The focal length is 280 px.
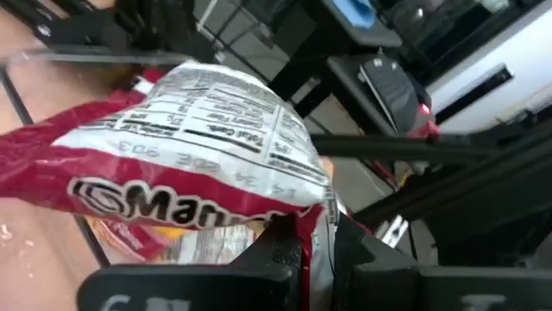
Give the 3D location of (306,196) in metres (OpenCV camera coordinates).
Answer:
(0.009, 0.011, 0.085)

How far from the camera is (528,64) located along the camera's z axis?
227.8 centimetres

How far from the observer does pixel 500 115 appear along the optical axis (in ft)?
8.40

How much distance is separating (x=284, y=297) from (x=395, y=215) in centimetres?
34.1

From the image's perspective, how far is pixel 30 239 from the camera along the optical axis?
0.20 meters

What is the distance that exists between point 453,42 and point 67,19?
3.47 meters

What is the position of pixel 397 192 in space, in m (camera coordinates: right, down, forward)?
(0.145, 0.041, 0.340)

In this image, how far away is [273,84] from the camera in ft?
2.58

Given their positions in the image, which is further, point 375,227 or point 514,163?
point 375,227

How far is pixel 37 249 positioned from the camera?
198 mm

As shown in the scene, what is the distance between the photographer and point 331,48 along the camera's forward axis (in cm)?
65.5

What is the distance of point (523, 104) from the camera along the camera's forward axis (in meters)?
2.45

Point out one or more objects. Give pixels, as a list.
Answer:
- red-and-white Maruchan packet (191, 148)

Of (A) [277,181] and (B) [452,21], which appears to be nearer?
(A) [277,181]

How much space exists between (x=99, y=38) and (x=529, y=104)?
3243mm

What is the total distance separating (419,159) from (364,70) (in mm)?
449

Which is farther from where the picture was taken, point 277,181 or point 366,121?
point 366,121

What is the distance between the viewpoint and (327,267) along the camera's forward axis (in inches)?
2.94
